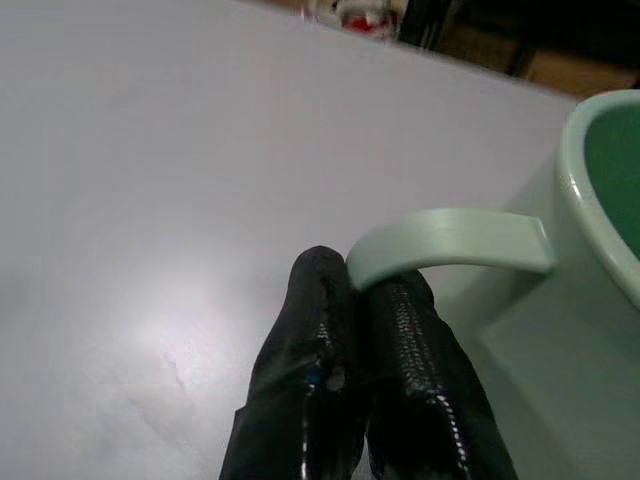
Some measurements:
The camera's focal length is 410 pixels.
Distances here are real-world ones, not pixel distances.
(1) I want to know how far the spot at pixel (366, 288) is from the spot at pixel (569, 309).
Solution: Around 0.04 metres.
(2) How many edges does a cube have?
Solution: A cube has twelve edges.
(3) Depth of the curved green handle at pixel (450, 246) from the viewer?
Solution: Estimated at 0.07 metres.
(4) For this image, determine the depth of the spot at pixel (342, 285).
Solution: The spot at pixel (342, 285) sits about 0.08 metres away.
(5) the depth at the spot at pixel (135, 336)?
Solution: Roughly 0.14 metres.
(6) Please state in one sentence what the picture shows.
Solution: The picture shows two black gripper fingers at the handle of a pale green mug, above a light grey surface.
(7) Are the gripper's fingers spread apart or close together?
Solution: Close together
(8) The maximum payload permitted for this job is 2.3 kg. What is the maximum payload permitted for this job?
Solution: The maximum permitted payload is 2.3 kg.
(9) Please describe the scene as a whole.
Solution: A pale green mug with a darker green interior stands at the right, partly outside the frame, with its handle pointing towards the left. Two black gripper fingers reach up from the bottom edge to the handle. The smooth, light grey surface reflects a bright patch of light, and blurred dark, brown and red items are visible beyond its far edge.
